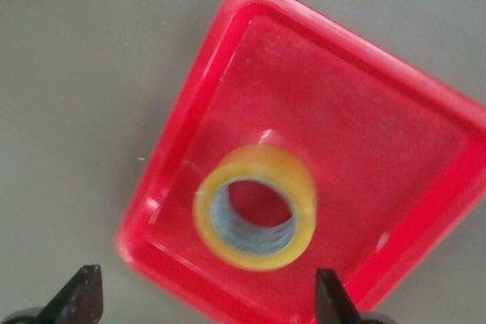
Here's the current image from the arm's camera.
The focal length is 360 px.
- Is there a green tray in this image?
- No
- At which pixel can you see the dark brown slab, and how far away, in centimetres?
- I don't see the dark brown slab anywhere in the frame.
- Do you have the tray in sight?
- Yes
